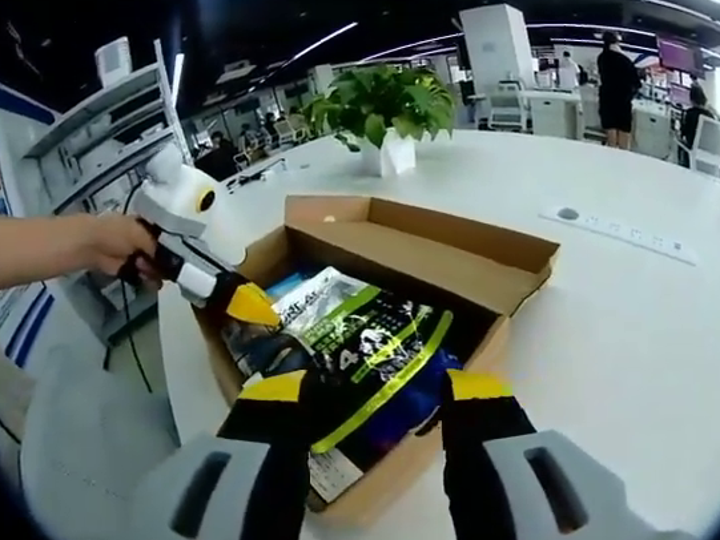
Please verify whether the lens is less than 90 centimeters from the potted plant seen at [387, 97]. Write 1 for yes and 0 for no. 1
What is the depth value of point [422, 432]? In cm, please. About 12.0 centimeters
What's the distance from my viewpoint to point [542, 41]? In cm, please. About 343.1 centimeters
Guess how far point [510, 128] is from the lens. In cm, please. About 246.9 centimeters
